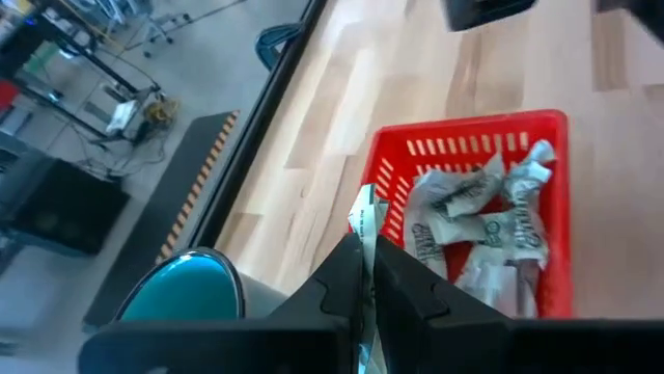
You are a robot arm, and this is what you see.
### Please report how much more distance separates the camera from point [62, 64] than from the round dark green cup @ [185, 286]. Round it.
310 cm

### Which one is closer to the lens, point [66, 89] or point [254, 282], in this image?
Point [254, 282]

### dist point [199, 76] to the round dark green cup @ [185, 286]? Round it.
300 cm

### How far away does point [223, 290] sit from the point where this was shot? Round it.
21 cm

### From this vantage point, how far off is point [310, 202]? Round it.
31 cm

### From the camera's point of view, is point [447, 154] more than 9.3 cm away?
Yes

